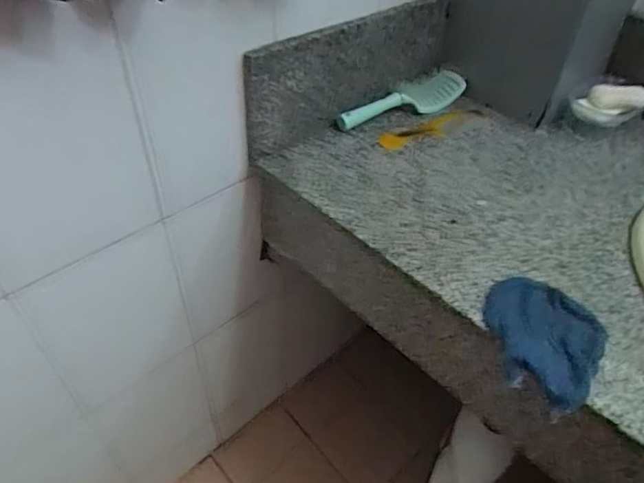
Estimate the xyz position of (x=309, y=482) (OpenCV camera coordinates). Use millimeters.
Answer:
(-26, 526, 1063)

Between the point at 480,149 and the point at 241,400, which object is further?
the point at 241,400

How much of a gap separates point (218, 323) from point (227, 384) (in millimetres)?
279

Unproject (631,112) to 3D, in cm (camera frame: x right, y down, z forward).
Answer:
(50.2, -21.0, 79.1)

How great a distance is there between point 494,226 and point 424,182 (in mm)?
111

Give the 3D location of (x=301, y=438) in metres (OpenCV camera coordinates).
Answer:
(-0.046, 0.449, 1.108)

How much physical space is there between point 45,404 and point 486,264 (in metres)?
0.59

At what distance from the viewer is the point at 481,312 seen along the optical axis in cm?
50.5

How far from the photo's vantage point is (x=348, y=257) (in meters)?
0.65

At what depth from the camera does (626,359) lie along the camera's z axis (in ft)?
1.56

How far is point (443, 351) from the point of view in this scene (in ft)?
1.95

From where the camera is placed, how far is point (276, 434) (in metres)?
1.11

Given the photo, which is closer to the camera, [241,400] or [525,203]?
[525,203]

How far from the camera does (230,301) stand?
870mm

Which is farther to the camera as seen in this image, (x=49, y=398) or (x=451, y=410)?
(x=451, y=410)

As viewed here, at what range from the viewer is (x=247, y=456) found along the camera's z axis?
1.08 metres

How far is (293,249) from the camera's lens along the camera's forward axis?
773mm

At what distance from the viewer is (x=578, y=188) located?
68.7cm

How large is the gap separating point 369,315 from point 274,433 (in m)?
0.57

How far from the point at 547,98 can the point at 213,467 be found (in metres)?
0.97

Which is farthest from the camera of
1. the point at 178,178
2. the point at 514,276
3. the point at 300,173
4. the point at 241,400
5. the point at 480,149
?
the point at 241,400

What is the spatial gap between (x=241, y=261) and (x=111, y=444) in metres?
0.38

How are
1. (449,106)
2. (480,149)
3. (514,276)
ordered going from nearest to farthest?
(514,276), (480,149), (449,106)
